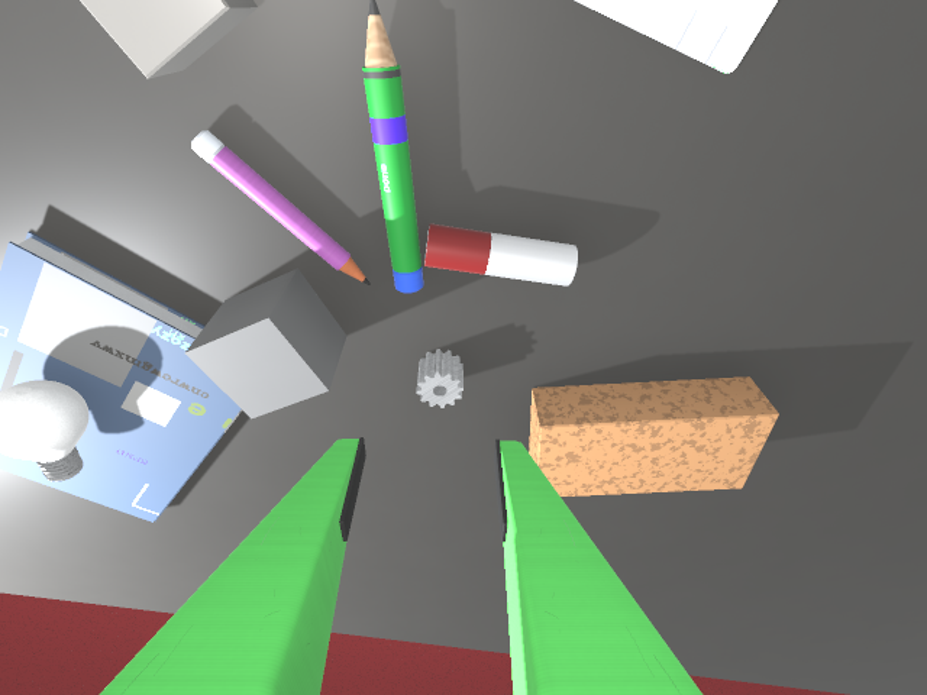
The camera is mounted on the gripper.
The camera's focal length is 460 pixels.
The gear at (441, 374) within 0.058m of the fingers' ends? no
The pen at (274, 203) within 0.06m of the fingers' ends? no
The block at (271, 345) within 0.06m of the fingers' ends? no
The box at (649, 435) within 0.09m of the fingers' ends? no
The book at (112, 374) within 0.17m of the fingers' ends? no
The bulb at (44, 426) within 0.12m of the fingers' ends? no
